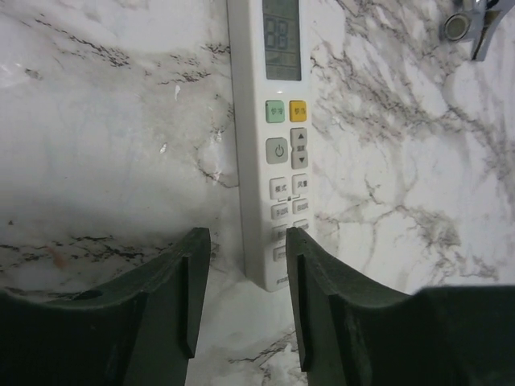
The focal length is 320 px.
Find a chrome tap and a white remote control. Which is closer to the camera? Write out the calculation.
Chrome tap: pixel (478, 18), depth ≈ 24.7 cm
White remote control: pixel (270, 66), depth ≈ 14.2 cm
Compare the depths: 14.2 < 24.7
Closer to the camera: white remote control
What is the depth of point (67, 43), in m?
0.113
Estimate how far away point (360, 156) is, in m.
0.216
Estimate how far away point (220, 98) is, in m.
0.151
